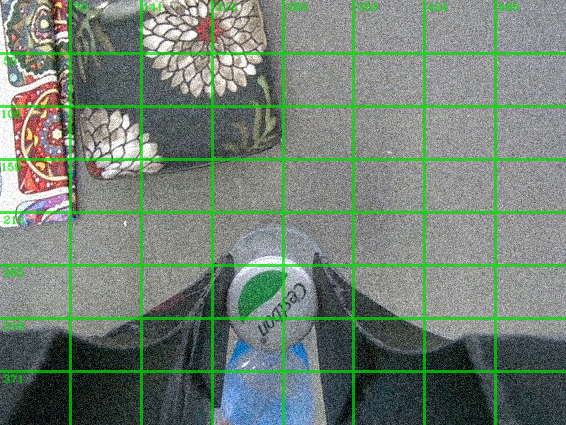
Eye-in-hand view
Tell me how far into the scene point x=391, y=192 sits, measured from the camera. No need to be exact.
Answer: 35 centimetres or so.
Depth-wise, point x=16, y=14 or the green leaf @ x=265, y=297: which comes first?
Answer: The green leaf @ x=265, y=297, by the look of it.
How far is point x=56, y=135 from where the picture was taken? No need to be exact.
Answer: Somewhere near 34 centimetres.
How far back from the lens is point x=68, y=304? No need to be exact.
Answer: Roughly 35 centimetres.
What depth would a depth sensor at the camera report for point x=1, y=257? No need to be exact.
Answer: Somewhere near 35 centimetres.
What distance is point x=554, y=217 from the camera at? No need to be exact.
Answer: Roughly 34 centimetres.
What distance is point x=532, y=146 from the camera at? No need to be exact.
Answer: 35 centimetres, roughly.
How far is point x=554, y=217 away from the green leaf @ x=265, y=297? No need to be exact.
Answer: ~36 centimetres
